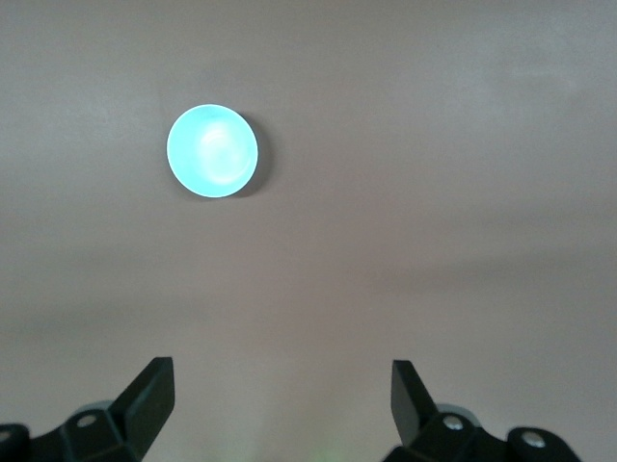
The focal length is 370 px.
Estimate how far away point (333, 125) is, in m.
0.521
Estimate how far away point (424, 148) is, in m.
0.526
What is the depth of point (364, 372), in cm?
60.8
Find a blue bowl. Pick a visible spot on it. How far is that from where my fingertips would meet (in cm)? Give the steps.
Where the fingertips would meet: at (286, 368), depth ≈ 16.4 cm
Blue bowl: at (212, 151), depth ≈ 52.8 cm
Forward = object depth − fingertip depth = 52.8 − 16.4 = 36.4 cm
Right of the fingertips ≈ -12.9 cm
Down from the fingertips ≈ -17.5 cm
Straight-line distance = √(forward² + right² + down²) = √(36.4² + (-12.9)² + (-17.5)²) = 42.4 cm
